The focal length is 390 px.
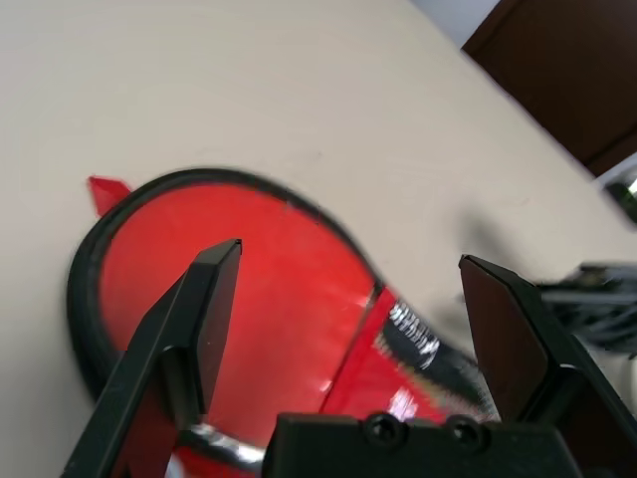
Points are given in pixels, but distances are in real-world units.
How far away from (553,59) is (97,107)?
1426mm

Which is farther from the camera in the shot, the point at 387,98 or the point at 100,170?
the point at 387,98

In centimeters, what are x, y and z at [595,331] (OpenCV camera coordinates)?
(19.9, 6.5, 28.0)

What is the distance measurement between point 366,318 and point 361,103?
0.26m

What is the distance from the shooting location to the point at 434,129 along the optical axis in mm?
464

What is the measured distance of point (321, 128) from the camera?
0.36m

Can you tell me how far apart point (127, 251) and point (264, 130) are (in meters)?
0.16

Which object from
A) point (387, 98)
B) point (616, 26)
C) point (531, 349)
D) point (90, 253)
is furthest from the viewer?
point (616, 26)

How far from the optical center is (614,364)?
14.59 inches

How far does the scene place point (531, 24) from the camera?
125.7 cm

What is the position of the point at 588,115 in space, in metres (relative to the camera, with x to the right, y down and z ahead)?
(0.857, -0.399, 1.233)

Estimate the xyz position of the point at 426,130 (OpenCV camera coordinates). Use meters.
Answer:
(0.125, -0.127, 0.454)

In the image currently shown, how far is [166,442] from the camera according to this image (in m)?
0.08

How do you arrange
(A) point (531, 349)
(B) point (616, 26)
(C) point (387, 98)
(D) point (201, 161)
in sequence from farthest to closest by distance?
(B) point (616, 26), (C) point (387, 98), (D) point (201, 161), (A) point (531, 349)

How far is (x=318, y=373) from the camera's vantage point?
0.727 feet

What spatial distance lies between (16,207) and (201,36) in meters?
0.23

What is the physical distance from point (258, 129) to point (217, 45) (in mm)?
105

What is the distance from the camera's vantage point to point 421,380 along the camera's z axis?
257 mm

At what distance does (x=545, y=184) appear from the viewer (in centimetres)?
53.1

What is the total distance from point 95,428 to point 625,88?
4.964 ft

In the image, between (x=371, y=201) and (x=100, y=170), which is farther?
(x=371, y=201)

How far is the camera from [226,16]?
1.286ft

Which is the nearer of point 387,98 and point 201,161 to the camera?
point 201,161
